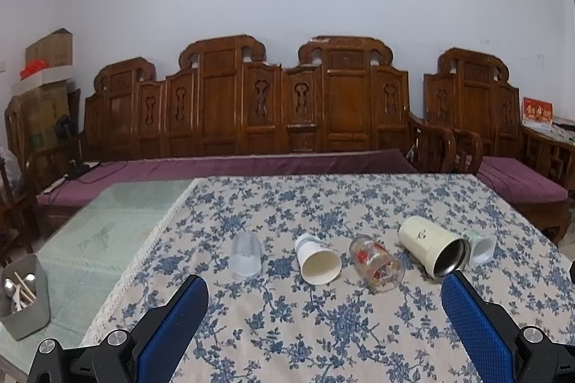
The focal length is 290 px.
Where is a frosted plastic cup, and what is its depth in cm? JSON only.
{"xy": [246, 246], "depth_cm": 50.5}
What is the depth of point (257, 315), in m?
0.418
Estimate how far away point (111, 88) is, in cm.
141.1
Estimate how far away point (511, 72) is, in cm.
150.1
